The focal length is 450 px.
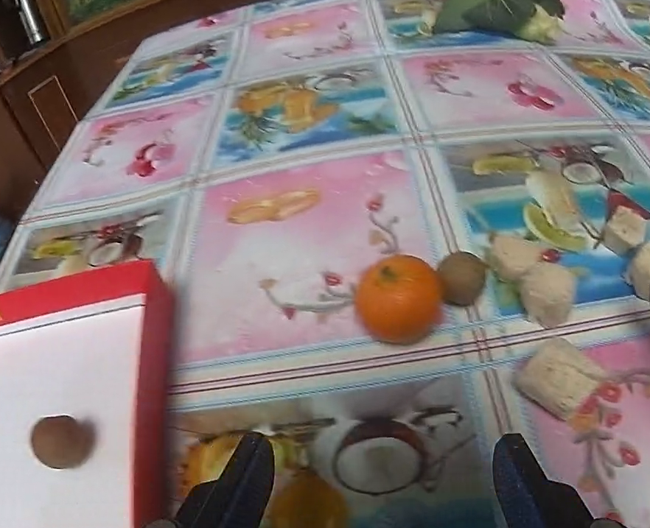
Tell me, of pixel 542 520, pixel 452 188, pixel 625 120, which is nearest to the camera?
pixel 542 520

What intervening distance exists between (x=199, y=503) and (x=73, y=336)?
6.45 inches

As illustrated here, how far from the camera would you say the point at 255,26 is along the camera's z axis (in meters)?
0.468

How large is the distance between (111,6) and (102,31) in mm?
82

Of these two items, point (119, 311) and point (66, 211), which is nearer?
point (119, 311)

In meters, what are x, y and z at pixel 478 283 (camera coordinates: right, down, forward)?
(0.062, 0.007, 0.178)

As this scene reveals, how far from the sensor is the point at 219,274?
0.229 metres

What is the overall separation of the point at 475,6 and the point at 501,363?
14.59 inches

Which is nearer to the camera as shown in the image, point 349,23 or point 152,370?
point 152,370

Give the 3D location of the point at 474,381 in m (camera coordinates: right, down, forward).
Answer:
(0.057, 0.045, 0.164)

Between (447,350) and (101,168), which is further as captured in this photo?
(101,168)

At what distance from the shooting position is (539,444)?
0.462 ft

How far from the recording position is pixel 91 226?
28.3 centimetres

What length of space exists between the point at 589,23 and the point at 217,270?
0.475 m

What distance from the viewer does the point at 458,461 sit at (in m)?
0.144

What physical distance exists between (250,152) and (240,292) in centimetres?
12.0

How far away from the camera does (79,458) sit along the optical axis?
0.157m

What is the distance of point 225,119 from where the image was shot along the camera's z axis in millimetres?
342

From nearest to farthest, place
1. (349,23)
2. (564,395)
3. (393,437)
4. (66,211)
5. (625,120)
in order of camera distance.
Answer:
(564,395) → (393,437) → (625,120) → (66,211) → (349,23)

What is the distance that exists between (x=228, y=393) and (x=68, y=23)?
143.2 centimetres

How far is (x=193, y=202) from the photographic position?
0.901 ft

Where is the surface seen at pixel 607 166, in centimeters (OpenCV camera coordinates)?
(16.8, -6.5, 23.4)

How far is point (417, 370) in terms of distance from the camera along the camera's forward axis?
0.565ft
